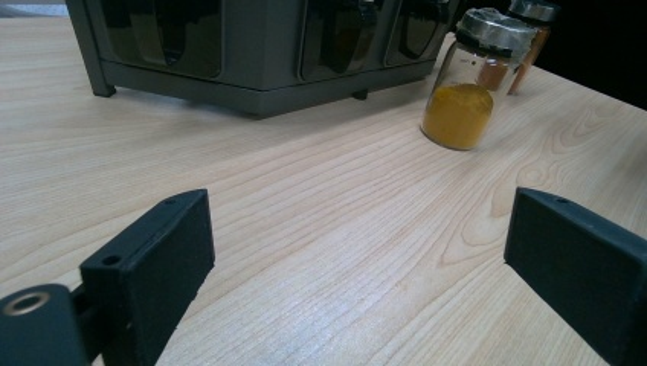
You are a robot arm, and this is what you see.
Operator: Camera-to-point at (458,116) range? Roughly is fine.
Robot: 316 mm
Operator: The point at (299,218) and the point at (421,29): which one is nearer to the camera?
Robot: the point at (299,218)
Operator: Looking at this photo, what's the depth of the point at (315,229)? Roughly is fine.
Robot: 220 mm
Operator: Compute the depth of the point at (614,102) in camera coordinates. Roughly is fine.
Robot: 533 mm
